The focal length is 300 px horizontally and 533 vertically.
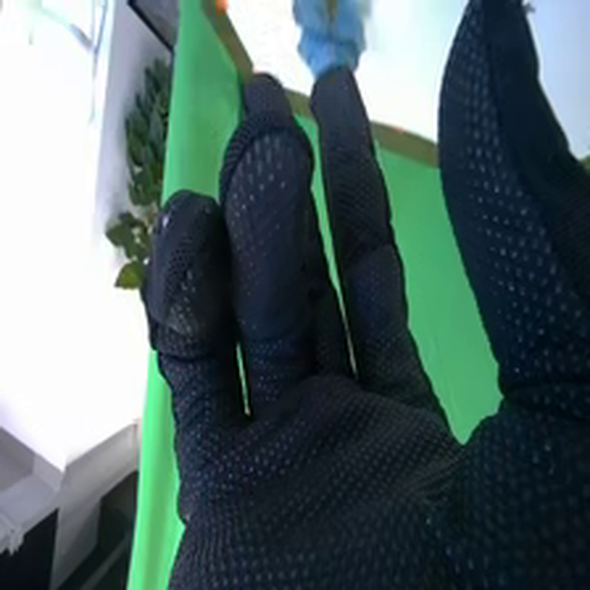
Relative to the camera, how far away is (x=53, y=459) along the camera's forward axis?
2.664m

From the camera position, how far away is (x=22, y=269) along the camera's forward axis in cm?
257.2

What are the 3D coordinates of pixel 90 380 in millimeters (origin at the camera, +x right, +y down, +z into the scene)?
(-1994, 478, 2842)

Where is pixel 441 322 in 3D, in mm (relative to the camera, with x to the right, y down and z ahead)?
(331, 39, 684)

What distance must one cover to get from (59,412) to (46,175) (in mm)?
1174

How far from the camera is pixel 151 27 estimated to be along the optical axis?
2814 mm

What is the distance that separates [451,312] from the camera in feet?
2.221

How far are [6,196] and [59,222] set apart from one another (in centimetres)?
46.1

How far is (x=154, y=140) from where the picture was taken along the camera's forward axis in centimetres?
285.1

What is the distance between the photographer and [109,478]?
3.217m

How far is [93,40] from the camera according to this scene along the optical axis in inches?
95.80

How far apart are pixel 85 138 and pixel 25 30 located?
674mm

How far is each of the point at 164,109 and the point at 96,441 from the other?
2.008 meters

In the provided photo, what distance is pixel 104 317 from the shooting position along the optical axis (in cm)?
285.6
